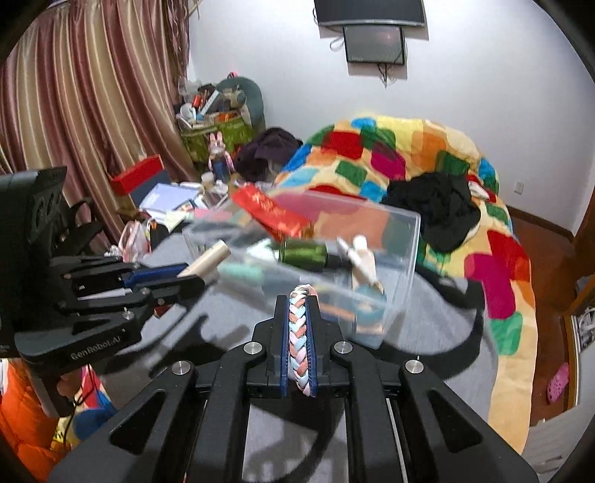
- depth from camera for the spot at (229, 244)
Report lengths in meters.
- 0.343 meters
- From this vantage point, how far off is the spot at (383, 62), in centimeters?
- 104.4 centimeters
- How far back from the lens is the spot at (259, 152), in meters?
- 0.962 meters
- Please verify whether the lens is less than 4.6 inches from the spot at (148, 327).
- no
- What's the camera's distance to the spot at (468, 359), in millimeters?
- 168 millimeters
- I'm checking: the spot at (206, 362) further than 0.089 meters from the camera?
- yes
